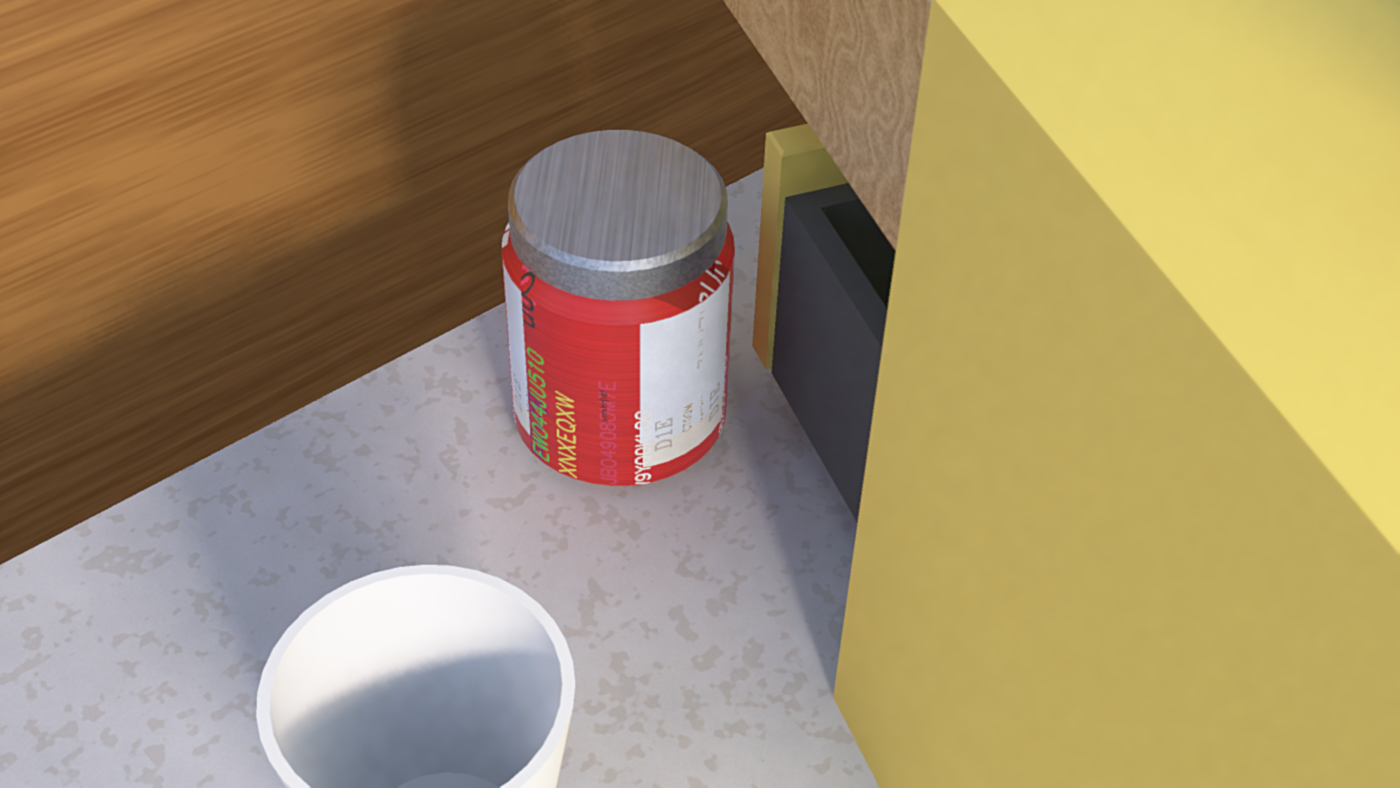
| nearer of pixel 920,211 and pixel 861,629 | pixel 920,211 |
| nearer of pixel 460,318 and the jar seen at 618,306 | the jar seen at 618,306 |
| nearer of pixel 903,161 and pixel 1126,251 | pixel 1126,251 |
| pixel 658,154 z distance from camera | 52.3 cm |
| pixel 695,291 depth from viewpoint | 50.7 cm |
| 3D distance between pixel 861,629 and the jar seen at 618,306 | 11.6 cm |
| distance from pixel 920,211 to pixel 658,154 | 17.3 cm |
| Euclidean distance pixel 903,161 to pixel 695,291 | 9.5 cm |
